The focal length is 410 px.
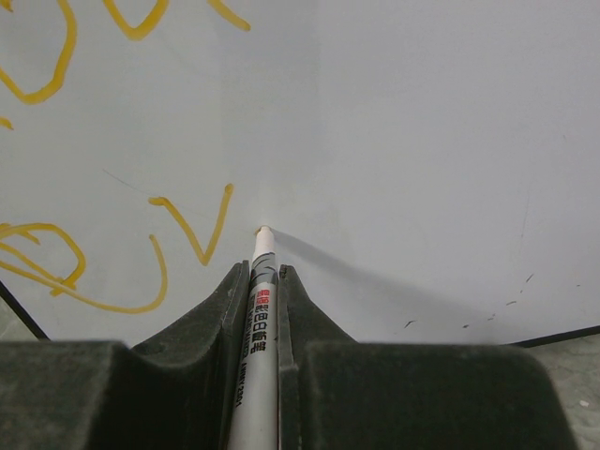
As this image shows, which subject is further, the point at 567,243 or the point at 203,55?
the point at 567,243

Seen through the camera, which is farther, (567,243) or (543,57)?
(567,243)

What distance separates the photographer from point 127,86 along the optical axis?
15.2 cm

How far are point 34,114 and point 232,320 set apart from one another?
0.418 ft

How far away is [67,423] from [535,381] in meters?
0.037

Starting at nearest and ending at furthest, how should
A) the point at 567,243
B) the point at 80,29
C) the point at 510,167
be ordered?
the point at 80,29, the point at 510,167, the point at 567,243

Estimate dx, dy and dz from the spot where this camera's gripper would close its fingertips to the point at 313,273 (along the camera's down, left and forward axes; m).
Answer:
(0.006, -0.019, 0.054)

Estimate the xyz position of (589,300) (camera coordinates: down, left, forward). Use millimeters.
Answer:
(40, -153, 221)

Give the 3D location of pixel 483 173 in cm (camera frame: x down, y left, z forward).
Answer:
(-2.2, -7.9, 17.8)

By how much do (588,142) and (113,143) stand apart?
7.72 inches

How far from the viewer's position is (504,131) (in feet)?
0.552

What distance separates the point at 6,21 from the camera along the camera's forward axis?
13.8cm

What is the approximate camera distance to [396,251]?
0.198 m

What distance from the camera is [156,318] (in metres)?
0.214

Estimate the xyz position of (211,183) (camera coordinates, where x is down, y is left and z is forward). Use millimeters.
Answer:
(-18, 39, 175)

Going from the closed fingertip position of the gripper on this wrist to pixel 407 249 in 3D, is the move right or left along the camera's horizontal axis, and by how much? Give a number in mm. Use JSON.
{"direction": "right", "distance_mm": 64}

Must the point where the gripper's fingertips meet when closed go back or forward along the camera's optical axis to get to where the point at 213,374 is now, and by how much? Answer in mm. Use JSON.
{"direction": "back", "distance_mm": 80}

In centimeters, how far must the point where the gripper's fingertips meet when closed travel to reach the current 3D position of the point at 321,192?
4.9

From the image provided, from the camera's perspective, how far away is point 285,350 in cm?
7.6

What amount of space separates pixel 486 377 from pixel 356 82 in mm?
139

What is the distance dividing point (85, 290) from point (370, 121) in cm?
16.2

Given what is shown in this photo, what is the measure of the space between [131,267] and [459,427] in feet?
0.627

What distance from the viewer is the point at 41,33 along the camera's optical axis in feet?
0.461

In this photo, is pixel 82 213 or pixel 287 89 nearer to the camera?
pixel 287 89

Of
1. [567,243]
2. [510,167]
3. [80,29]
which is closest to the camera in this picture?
[80,29]

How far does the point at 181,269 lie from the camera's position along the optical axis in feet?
0.649

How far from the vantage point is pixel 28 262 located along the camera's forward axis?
7.60 inches
